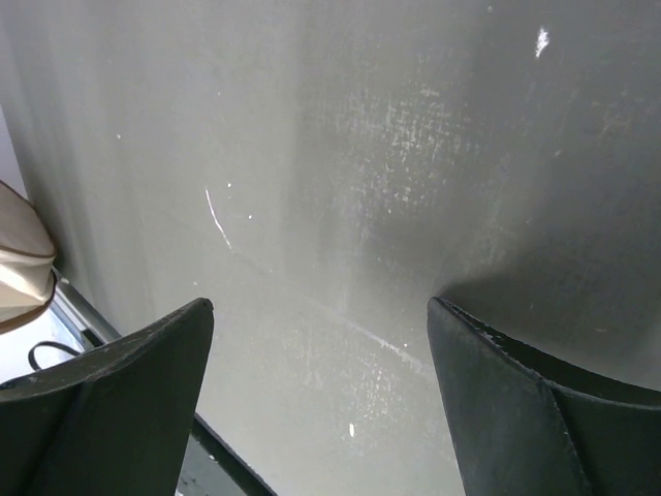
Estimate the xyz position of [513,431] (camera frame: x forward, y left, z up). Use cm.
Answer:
(8.3, -3.8, -3.7)

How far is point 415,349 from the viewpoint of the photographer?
0.163m

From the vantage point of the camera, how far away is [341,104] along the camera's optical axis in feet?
0.494

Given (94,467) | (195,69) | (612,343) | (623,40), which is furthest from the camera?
(195,69)

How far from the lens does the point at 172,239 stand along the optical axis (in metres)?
0.278

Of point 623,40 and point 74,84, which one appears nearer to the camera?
point 623,40

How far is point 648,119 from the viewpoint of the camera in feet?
0.308

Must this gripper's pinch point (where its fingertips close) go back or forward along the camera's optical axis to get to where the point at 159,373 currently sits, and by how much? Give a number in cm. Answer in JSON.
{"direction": "back", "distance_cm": 5.0}

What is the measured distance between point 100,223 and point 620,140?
1.278 ft

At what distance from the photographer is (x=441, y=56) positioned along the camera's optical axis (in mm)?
121

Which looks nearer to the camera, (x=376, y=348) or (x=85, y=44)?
(x=376, y=348)

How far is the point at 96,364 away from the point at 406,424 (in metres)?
0.138

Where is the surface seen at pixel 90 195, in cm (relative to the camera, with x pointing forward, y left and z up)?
(36.1, 21.6, 5.0)

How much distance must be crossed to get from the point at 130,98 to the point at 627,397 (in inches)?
11.33

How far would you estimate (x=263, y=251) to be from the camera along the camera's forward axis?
0.694 ft

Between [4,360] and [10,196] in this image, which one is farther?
[4,360]

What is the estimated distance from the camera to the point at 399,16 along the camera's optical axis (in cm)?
12.6

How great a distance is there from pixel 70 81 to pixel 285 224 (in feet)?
0.824

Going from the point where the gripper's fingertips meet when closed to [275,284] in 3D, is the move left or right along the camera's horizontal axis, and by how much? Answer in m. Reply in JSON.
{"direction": "left", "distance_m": 0.025}

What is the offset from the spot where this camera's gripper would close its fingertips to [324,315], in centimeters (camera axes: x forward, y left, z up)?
(4.5, -0.1, -1.1)

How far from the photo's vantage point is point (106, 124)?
0.294 metres

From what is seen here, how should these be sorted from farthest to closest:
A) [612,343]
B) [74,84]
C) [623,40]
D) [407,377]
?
1. [74,84]
2. [407,377]
3. [612,343]
4. [623,40]

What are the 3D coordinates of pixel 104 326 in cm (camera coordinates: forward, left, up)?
(46.4, 26.1, -8.6)

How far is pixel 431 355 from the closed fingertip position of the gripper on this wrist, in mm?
49

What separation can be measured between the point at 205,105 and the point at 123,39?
8.8cm

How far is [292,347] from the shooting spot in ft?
0.725
